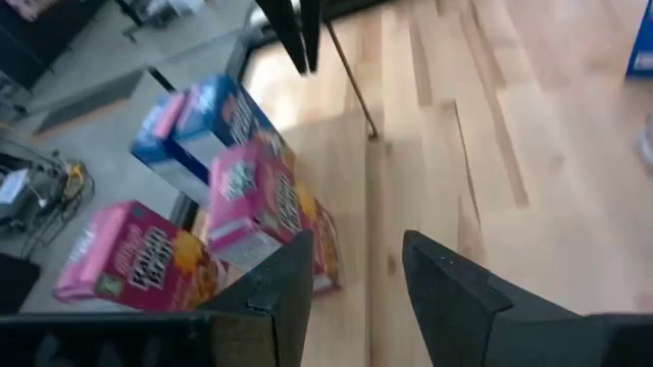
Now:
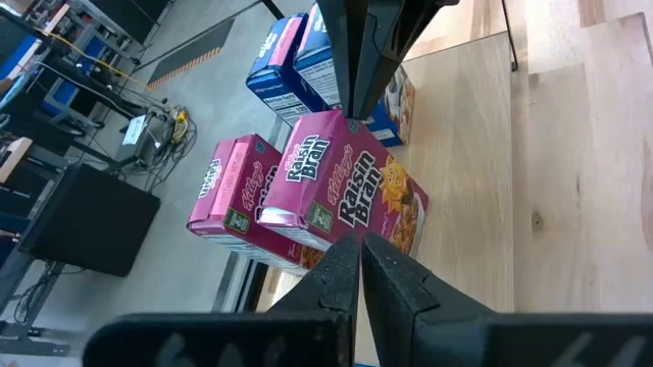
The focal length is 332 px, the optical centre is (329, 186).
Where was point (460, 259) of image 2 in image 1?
[326, 301]
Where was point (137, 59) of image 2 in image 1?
[21, 107]
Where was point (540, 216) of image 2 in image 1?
[393, 258]
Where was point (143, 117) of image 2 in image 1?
[24, 172]
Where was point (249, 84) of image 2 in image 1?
[134, 151]
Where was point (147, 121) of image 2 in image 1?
[30, 177]
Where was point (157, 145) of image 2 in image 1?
[42, 203]
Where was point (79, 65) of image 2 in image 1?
out of view
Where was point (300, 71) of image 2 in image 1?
[183, 145]
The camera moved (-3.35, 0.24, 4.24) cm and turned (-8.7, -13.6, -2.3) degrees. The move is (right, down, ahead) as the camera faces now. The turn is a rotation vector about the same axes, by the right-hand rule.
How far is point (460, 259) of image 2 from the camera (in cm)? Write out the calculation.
Match in image 1: (326, 301)
Lens distortion: small
Without the rotation = (326, 301) rotated by (8.7, 13.6, 2.3) degrees = (401, 250)
Disparity in x = 401 − 460 = -59 px
Pixels from centre = 401 − 329 = 72 px
Depth = (focal length × move right − pixels from centre × move ahead) / disparity = (332 × (-3.35) − 72 × 4.24) / (-59) = (-1112.2 − 305.28) / (-59) = -1417.48 / (-59) = 24.0 cm
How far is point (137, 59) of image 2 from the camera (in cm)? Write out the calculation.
Match in image 1: (21, 107)
Lens distortion: small
Without the rotation = (21, 107) rotated by (8.7, 13.6, 2.3) degrees = (137, 60)
Disparity in y = 60 − 59 = 1 px, too small to triangulate
Depth by eye ≈ 490.2 cm
